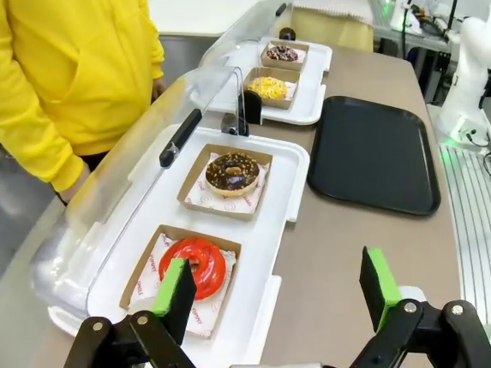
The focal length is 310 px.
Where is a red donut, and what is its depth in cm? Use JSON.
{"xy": [204, 254], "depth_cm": 40.4}
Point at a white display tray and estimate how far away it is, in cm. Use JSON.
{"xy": [305, 110], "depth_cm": 70.8}
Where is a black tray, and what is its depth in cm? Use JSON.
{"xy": [371, 156], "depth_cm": 61.4}
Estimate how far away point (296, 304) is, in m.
0.404
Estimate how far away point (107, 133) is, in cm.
61.8
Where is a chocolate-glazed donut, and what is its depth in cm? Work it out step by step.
Location: (230, 175)
Opposite edges: (206, 175), (258, 175)
Span in the image = 258 - 206 = 52 px
Physical span ≈ 9.0 cm
Depth = focal length · physical span / span in the image = 310 · 9.0 / 52 = 53.7 cm
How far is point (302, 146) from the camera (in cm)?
63.3
